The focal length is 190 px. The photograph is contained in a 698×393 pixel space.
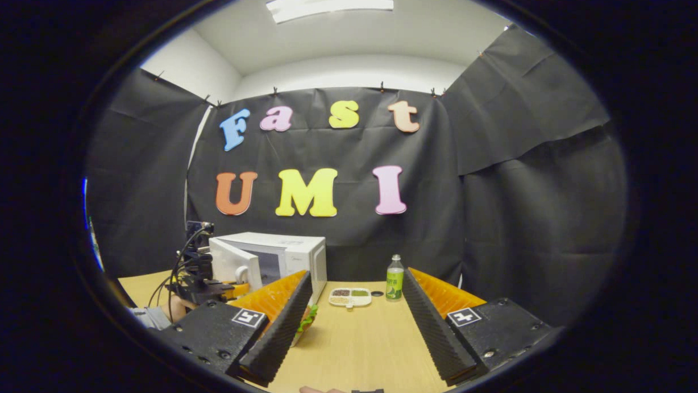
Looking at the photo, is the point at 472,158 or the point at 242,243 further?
the point at 472,158

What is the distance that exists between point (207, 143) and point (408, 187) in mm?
1320

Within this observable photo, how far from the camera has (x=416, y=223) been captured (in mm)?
912

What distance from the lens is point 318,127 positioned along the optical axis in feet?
3.51

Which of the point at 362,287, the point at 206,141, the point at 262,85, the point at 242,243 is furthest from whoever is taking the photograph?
the point at 262,85

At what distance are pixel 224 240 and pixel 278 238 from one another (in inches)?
9.64

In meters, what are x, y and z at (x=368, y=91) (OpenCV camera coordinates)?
(0.140, -0.880, 1.125)

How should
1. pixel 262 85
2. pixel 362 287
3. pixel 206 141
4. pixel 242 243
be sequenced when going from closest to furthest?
pixel 242 243 < pixel 362 287 < pixel 206 141 < pixel 262 85

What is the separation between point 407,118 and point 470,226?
84.6cm

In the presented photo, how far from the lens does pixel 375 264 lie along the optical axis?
0.89m

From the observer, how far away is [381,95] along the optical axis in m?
1.12

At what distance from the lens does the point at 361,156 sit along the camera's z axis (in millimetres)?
1021

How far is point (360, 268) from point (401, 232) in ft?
1.00

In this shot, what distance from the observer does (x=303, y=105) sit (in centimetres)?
105.7

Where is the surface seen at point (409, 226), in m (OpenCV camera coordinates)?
(0.321, 0.177, 0.915)

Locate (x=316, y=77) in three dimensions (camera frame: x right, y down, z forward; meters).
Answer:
(-0.282, -1.172, 1.230)

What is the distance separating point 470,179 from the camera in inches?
32.03

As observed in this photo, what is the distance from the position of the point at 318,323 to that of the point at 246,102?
58.06 inches

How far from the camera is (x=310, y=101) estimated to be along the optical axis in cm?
106.6

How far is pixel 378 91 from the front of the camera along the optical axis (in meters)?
1.13

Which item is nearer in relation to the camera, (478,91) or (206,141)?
(478,91)

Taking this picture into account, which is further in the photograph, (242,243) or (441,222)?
(441,222)

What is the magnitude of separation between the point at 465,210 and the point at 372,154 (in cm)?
63.8
